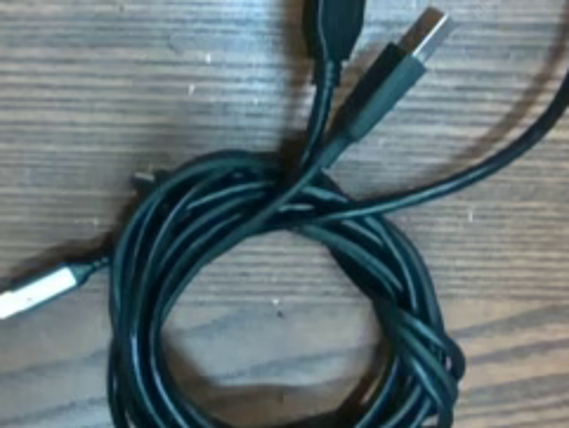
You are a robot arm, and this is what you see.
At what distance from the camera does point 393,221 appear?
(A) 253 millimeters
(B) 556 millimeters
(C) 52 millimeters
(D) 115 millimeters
A
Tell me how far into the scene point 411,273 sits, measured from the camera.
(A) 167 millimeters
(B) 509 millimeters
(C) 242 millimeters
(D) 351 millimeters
C
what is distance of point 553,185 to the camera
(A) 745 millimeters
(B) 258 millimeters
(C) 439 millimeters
B
